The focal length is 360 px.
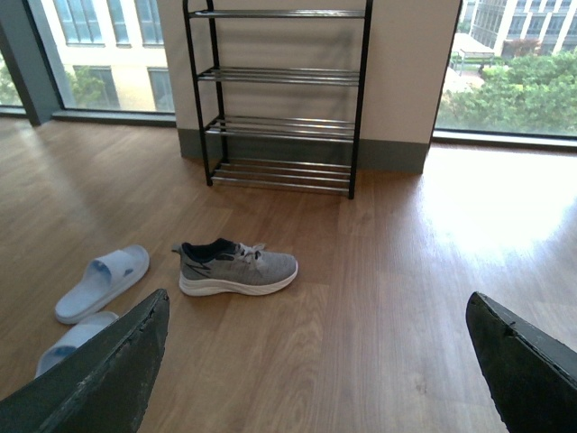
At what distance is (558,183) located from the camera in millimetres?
1269

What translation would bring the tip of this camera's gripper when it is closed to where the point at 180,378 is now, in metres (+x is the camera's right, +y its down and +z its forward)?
(-0.199, 0.256, 0.531)

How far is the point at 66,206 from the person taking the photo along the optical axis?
43.48 inches

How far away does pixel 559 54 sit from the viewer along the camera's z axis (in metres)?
1.445

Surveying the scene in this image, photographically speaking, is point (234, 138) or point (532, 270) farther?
point (234, 138)

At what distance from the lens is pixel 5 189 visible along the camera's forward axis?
3.891ft

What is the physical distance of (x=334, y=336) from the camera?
2.304 feet

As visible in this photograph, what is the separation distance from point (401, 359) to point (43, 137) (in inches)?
69.14

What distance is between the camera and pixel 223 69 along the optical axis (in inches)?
48.65

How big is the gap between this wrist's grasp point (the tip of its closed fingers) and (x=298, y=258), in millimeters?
802

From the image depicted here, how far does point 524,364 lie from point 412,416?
587 millimetres

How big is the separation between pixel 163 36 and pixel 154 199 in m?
0.581

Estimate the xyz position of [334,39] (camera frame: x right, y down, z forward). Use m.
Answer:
(0.147, -0.580, 1.140)

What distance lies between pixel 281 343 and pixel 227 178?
755mm

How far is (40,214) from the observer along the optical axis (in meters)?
1.061

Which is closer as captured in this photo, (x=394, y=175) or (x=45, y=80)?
(x=394, y=175)

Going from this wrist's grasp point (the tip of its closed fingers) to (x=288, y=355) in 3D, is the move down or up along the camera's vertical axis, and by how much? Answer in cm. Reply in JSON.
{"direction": "down", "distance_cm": 22.9}

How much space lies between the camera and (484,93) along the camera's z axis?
156.8cm

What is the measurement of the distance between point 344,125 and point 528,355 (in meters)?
1.262

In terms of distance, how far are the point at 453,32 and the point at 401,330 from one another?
928mm

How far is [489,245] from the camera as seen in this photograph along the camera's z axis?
950 mm

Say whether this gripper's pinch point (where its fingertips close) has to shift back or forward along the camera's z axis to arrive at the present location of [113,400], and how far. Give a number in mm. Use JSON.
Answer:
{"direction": "back", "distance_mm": 28}

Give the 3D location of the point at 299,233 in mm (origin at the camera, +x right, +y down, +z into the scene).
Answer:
(30, 34, 997)

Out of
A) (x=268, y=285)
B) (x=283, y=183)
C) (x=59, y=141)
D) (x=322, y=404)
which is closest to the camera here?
(x=322, y=404)

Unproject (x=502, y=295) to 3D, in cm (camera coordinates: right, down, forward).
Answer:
(48.5, 16.9, 80.8)

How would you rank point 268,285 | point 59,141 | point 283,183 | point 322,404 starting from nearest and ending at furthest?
point 322,404, point 268,285, point 283,183, point 59,141
